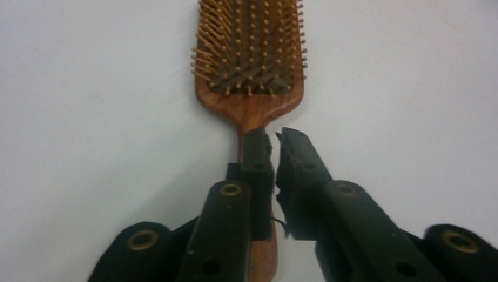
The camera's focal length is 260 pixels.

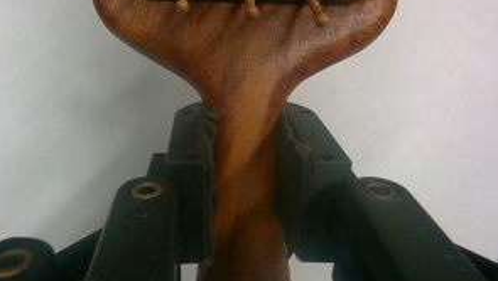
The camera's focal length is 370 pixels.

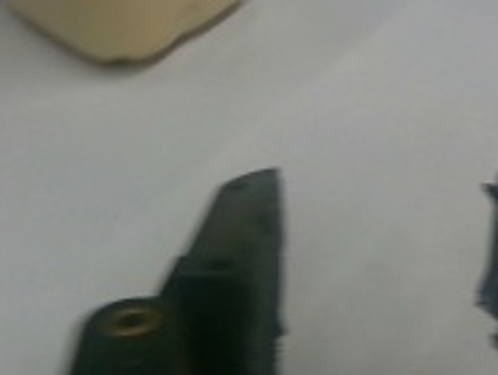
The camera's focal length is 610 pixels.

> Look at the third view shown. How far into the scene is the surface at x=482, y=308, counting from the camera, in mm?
The surface at x=482, y=308 is at a depth of 169mm.
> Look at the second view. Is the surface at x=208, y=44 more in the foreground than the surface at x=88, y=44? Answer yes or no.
Yes
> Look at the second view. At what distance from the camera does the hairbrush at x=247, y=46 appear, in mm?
In camera coordinates, the hairbrush at x=247, y=46 has a depth of 85mm.
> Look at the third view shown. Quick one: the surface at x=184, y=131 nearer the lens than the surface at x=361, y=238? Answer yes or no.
No
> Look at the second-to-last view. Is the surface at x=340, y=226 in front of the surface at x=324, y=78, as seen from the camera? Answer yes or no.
Yes
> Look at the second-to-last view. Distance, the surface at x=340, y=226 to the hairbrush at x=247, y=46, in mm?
The surface at x=340, y=226 and the hairbrush at x=247, y=46 sit about 44mm from each other.
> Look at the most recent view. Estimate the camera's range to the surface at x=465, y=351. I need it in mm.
The surface at x=465, y=351 has a depth from the camera of 161mm.
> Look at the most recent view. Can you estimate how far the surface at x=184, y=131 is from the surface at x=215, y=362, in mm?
Between the surface at x=215, y=362 and the surface at x=184, y=131, the distance is 140mm.
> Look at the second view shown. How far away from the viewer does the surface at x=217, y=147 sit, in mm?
In camera coordinates, the surface at x=217, y=147 has a depth of 87mm.
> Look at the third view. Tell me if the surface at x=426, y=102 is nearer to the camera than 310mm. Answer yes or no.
Yes
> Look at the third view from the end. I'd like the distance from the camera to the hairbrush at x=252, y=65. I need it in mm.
The distance from the camera to the hairbrush at x=252, y=65 is 192mm.
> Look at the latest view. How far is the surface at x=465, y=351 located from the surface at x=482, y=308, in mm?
The distance of the surface at x=465, y=351 from the surface at x=482, y=308 is about 15mm.
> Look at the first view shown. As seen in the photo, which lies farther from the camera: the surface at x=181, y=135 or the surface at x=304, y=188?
Of the surface at x=181, y=135 and the surface at x=304, y=188, the one farther from the camera is the surface at x=181, y=135.
